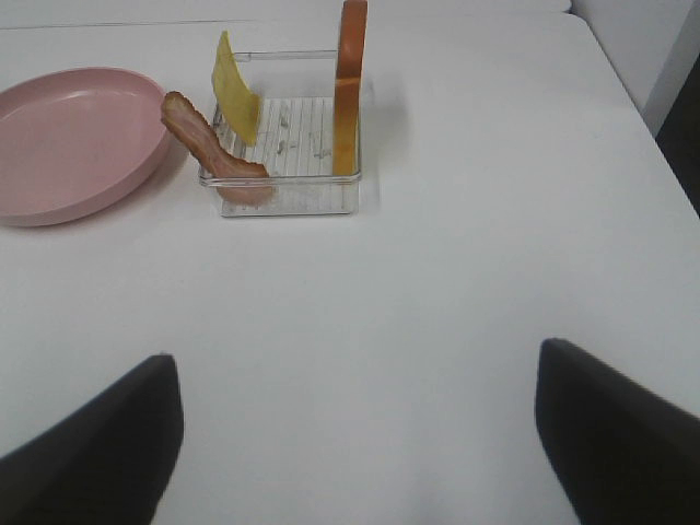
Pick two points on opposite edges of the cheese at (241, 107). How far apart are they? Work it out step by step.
Actual size: about 8.6 cm
Edges: (215, 55), (256, 137)
Apparent size = sqrt((256 - 215)^2 + (137 - 55)^2) = 92 px
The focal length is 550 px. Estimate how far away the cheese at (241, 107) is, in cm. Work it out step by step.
Distance = focal length * actual size / apparent size = 550 * 8.6 / 92 = 51.4 cm
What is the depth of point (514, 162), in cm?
51.0
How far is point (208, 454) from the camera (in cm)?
34.6
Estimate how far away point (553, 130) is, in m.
0.54
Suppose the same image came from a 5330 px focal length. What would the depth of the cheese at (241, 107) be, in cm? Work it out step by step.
Distance = focal length * actual size / apparent size = 5330 * 8.6 / 92 = 498.2 cm
